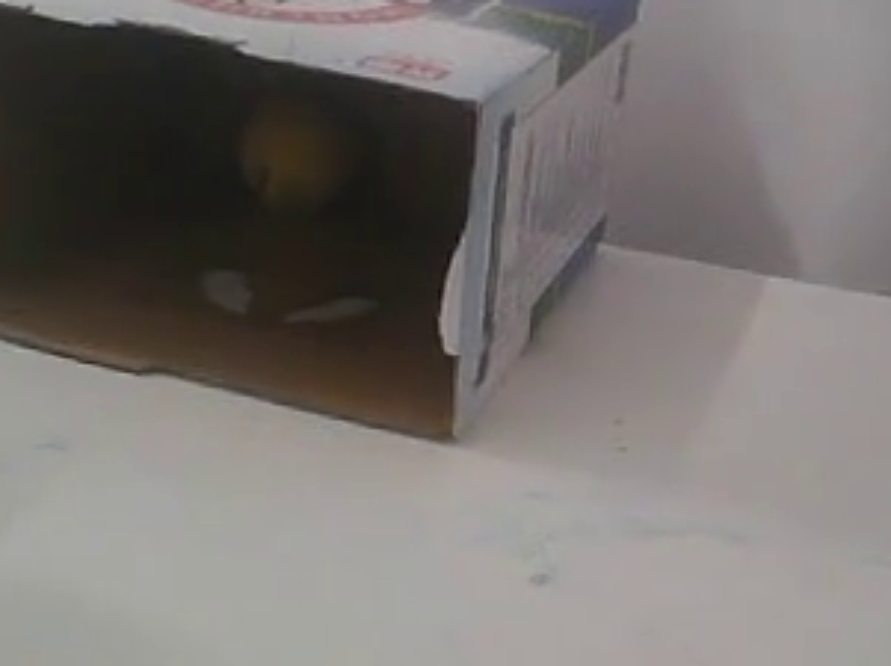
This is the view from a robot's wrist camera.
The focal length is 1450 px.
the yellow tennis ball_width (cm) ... 5.7
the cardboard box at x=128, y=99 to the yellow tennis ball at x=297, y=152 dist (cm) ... 8.6
